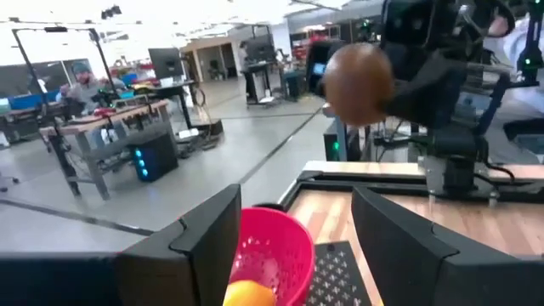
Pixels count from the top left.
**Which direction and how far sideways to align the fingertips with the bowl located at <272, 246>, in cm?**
Left: 1.2 cm

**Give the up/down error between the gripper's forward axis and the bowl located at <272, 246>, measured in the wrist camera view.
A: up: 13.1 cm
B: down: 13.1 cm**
B

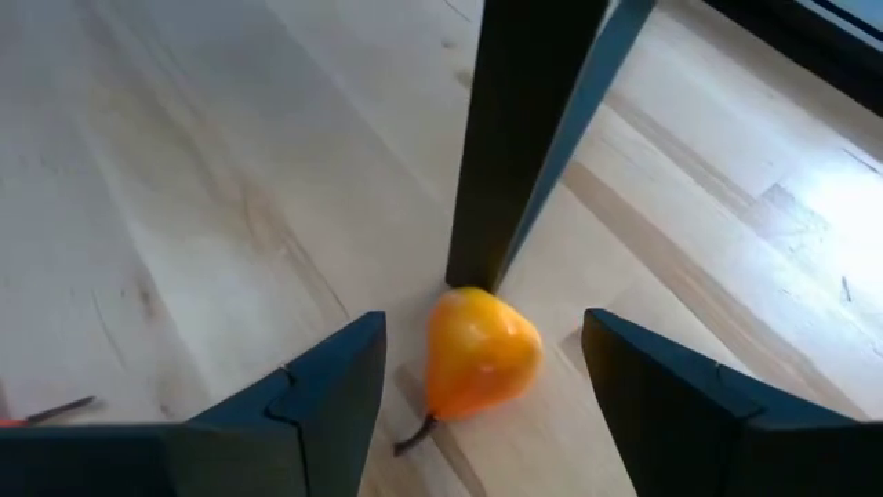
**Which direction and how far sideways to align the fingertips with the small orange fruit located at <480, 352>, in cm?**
Left: 0.3 cm

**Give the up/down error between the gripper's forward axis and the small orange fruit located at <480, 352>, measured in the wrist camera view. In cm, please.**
Down: 0.7 cm

